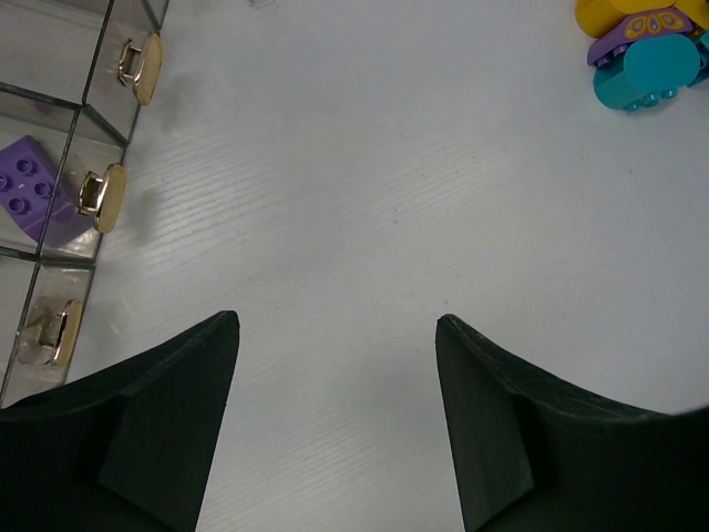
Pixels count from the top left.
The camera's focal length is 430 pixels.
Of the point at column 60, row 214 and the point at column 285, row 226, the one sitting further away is the point at column 285, row 226.
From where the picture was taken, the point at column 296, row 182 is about 29.0 cm away.
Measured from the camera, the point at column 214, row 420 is 12.5 cm away.
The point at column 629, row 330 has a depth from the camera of 32.7 cm.
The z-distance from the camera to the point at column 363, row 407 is 29.3 cm.
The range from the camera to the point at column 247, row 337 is 28.3 cm.
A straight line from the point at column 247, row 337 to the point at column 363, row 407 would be 9.1 cm long.
